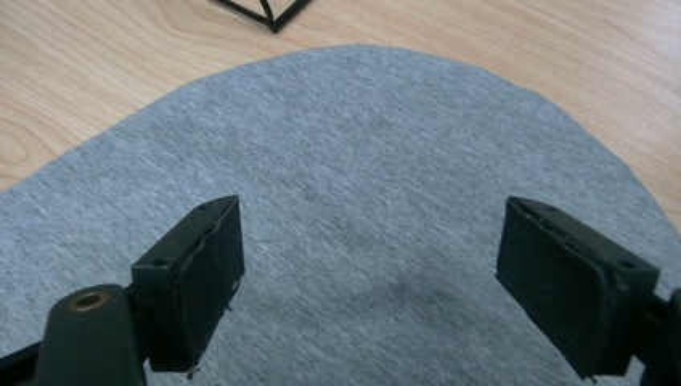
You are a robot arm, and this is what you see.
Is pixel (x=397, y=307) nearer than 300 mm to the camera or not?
yes
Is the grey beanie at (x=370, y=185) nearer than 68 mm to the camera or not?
no
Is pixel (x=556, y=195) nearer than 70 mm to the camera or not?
no
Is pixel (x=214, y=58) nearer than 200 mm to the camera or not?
yes
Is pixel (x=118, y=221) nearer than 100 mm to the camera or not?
no
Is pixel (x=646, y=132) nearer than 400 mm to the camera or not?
yes
